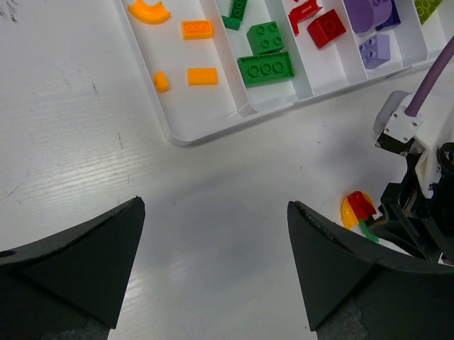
Input: So how far away from us is the white tray at pixel (194, 113) in this picture? Answer in a sentence.
Output: It's 12 inches away.
Input: Tell me the distance between the green brick at pixel (272, 67) and the white tray at pixel (194, 113). Tell me briefly.
Output: approx 4 inches
Input: Please check if the orange brick at pixel (197, 28)'s width goes beyond 2 inches. (Y/N)
Output: N
